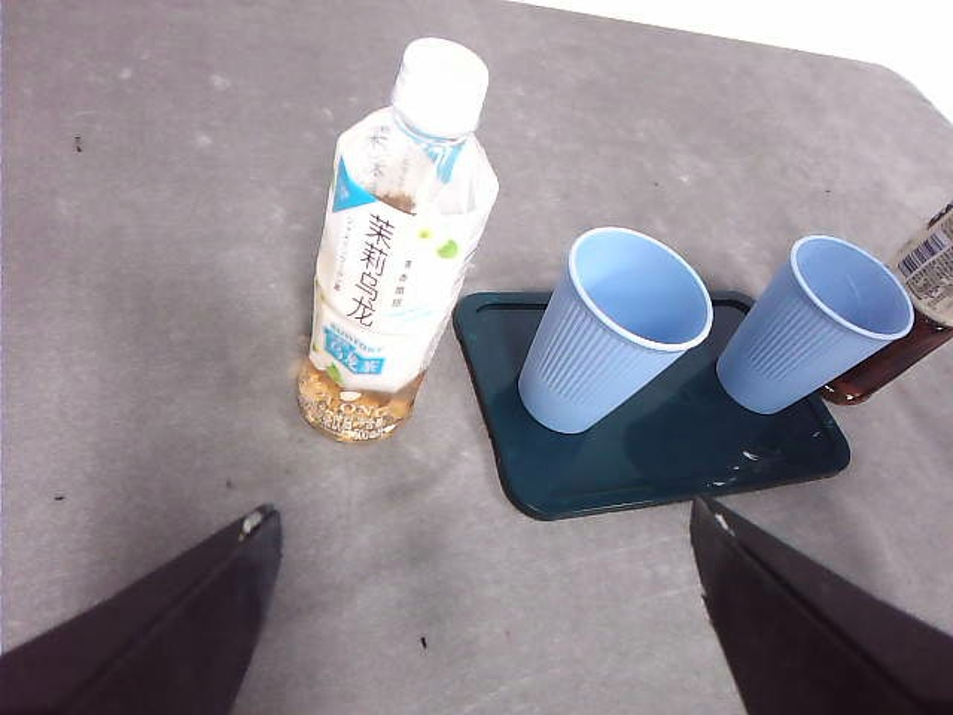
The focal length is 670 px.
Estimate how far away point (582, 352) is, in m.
0.349
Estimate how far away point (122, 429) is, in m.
0.334
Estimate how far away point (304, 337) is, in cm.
39.7
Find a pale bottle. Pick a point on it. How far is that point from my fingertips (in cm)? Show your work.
Where the fingertips would meet: at (492, 521), depth ≈ 12.3 cm
Pale bottle: at (390, 253), depth ≈ 25.3 cm
Ahead = object depth − fingertip depth = 25.3 − 12.3 = 13.0 cm
Right of the fingertips ≈ -3.7 cm
Down from the fingertips ≈ -6.9 cm
Total distance = √(ahead² + right² + down²) = √(13.0² + (-3.7)² + (-6.9)²) = 15.2 cm
